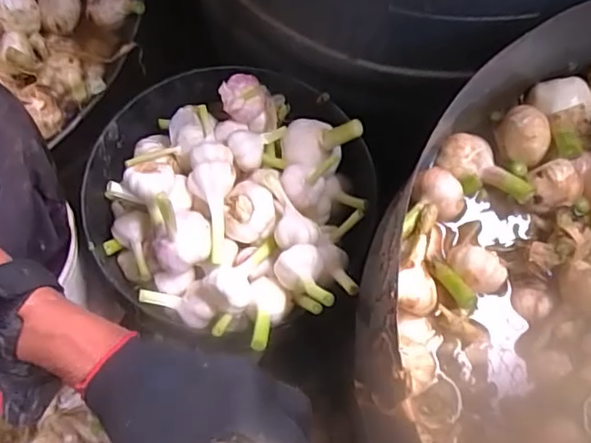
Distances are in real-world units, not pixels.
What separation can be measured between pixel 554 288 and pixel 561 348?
0.049 metres

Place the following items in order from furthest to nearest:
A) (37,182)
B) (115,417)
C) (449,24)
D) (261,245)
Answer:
(261,245)
(449,24)
(37,182)
(115,417)

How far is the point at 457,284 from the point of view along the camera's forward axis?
44.9cm

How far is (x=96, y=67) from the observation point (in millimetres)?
676

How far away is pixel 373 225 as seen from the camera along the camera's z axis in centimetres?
52.0

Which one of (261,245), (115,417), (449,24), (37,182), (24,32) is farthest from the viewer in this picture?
(24,32)

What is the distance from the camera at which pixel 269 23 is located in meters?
0.556

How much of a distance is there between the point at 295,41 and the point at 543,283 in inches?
12.68

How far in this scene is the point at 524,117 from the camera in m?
0.484

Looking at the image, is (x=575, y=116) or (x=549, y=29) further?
(x=575, y=116)

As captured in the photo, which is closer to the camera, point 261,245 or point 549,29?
point 549,29

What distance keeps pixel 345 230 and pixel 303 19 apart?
0.706ft

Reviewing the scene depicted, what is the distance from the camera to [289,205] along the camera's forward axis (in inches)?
20.57

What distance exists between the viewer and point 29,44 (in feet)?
2.142

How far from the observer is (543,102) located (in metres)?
0.513

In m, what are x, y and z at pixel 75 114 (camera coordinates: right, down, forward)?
(-0.256, -0.124, 0.632)

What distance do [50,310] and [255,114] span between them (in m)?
0.343

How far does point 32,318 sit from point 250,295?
0.232 m

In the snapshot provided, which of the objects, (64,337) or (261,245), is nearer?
(64,337)

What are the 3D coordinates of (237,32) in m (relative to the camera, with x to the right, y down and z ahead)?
(-0.066, -0.213, 0.618)

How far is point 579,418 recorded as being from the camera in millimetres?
434

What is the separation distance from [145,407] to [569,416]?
340mm

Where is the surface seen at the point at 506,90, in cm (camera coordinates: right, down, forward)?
(19.3, -12.0, 50.5)
